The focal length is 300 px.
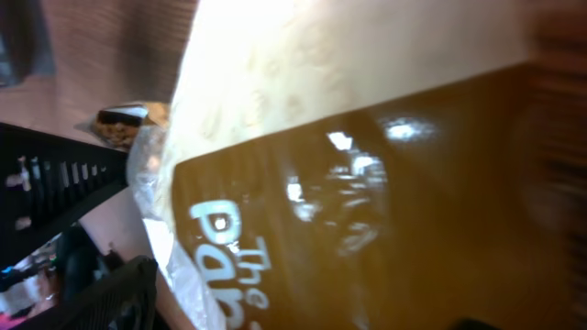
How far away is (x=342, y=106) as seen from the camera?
0.094 meters

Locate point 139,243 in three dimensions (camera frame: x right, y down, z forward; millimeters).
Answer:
(-167, 88, 326)

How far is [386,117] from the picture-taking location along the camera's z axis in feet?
0.284

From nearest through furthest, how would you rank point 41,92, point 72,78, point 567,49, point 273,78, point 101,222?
point 567,49 → point 273,78 → point 72,78 → point 101,222 → point 41,92

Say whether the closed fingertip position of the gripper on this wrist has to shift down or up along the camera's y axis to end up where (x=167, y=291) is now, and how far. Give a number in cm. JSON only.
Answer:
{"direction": "down", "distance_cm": 9.6}

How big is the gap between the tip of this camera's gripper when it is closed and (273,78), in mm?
69

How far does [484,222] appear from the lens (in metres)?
0.078

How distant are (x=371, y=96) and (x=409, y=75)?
0.012 meters

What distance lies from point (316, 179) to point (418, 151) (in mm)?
33

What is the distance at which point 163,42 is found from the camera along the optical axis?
17.8cm

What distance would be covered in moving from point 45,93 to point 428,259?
58.8cm

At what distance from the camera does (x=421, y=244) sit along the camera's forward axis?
8.6cm

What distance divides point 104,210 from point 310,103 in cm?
40.9

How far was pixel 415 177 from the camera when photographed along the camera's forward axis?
8.5cm

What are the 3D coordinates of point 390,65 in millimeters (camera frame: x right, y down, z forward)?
(28, -28, 85)

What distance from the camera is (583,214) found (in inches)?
2.68

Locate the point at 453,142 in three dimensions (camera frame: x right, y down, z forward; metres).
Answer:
(0.043, -0.006, 0.078)

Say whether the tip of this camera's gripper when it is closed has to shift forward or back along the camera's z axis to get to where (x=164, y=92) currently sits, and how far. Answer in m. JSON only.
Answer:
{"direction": "forward", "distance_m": 0.099}

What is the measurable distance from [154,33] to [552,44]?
0.193 meters

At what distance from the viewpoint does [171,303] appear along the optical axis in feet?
0.995

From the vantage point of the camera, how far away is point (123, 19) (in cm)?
20.8

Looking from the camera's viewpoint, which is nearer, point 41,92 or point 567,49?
point 567,49

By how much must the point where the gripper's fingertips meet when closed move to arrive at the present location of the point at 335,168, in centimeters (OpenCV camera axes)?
(1.5, -3.3, 0.1)

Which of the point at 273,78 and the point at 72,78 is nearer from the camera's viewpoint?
the point at 273,78

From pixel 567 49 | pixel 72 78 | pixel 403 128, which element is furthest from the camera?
pixel 72 78
